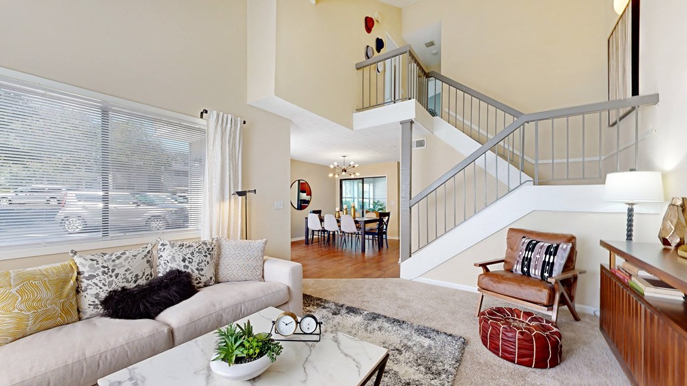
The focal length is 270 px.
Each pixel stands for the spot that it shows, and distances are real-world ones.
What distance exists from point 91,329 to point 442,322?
105 inches

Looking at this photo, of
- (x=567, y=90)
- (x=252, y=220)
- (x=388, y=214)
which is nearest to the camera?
(x=252, y=220)

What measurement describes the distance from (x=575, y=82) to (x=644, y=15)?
2.03 meters

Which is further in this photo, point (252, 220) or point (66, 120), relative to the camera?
point (252, 220)

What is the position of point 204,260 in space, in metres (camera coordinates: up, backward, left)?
(-0.59, -2.41, 1.22)

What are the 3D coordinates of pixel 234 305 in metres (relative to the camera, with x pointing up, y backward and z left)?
(-0.86, -2.09, 0.83)

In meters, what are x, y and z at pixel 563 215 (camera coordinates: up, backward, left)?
(-0.25, -3.05, -2.46)

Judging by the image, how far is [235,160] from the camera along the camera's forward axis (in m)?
3.24

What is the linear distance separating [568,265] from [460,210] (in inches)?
72.9

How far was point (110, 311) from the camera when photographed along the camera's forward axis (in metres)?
1.80

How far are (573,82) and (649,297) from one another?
172 inches

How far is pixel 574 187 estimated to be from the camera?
9.69 feet

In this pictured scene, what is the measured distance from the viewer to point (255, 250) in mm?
2627

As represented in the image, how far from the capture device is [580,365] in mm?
1933

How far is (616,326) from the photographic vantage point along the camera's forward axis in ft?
6.22

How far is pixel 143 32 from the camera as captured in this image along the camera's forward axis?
8.38ft

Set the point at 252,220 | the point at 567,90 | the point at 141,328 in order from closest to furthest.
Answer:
the point at 141,328 < the point at 252,220 < the point at 567,90

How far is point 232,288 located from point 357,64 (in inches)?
155

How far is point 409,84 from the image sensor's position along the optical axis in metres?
4.15

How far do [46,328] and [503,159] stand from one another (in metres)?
5.10

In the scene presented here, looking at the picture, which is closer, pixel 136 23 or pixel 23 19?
pixel 23 19

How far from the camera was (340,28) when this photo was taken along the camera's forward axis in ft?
14.0

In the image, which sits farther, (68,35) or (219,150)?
(219,150)
